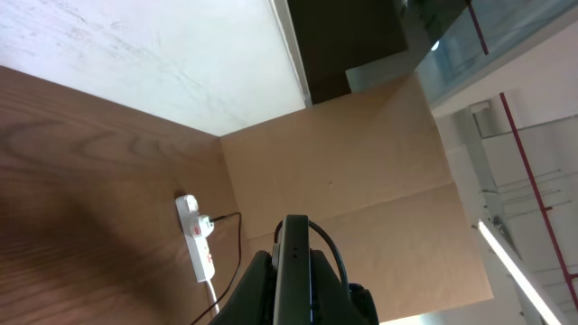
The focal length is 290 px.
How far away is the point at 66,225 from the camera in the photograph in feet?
1.315

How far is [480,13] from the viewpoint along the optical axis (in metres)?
2.708

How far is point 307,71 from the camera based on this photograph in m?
0.952

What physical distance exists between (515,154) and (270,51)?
3.012 m

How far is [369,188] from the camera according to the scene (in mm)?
1048

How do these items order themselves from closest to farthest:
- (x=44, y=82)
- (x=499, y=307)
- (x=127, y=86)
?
(x=44, y=82)
(x=127, y=86)
(x=499, y=307)

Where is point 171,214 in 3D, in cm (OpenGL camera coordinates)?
(-27.3, -11.7, -66.4)

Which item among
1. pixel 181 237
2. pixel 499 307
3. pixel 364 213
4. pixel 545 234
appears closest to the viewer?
pixel 181 237

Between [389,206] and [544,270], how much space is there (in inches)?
104.51

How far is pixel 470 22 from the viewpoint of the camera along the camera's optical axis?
2802mm

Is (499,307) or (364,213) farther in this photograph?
(499,307)

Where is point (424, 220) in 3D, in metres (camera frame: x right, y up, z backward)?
(0.458, -0.201, -1.012)

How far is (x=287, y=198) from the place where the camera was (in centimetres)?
109.8

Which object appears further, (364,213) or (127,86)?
(364,213)

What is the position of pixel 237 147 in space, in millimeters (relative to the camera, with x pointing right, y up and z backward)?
(-210, 58, -1135)

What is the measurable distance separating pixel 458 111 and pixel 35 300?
143.49 inches

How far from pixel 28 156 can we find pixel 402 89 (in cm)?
101.0

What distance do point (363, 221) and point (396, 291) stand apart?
0.260m

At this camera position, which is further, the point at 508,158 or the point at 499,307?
the point at 499,307

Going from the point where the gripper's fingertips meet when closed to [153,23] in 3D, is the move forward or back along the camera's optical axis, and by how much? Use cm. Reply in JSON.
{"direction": "forward", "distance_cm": 28.6}

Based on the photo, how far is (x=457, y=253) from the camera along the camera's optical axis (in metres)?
0.989

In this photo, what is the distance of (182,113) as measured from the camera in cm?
75.0

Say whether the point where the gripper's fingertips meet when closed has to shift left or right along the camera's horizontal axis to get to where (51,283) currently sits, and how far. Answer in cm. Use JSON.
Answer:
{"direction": "left", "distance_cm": 29.5}

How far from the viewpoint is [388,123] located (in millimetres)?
1037

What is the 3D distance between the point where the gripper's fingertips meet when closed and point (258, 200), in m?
1.032

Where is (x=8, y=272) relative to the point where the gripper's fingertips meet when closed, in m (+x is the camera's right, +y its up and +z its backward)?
(-0.309, -0.086, -0.223)

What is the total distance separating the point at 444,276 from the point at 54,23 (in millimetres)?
1169
